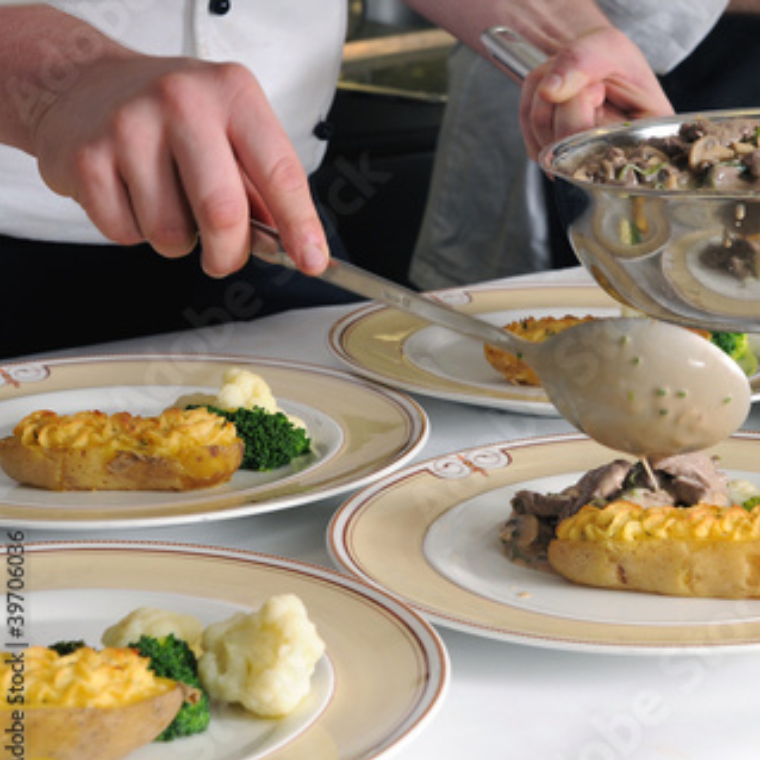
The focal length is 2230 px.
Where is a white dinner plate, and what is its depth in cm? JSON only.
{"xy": [549, 611], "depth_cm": 93.4}
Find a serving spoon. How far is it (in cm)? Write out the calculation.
Position in the image: (589, 368)
Edges: (256, 248), (742, 420)
Span in pixels = √((742 - 256)² + (420 - 248)²) = 516 px
Real span ≈ 23.1 cm
Distance = focal length · real span / span in pixels = 2230 · 23.1 / 516 = 99.8 cm
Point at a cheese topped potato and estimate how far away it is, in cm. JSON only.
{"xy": [694, 551], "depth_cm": 94.8}
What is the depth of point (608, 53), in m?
1.348
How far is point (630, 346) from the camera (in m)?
0.995
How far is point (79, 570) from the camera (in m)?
0.962
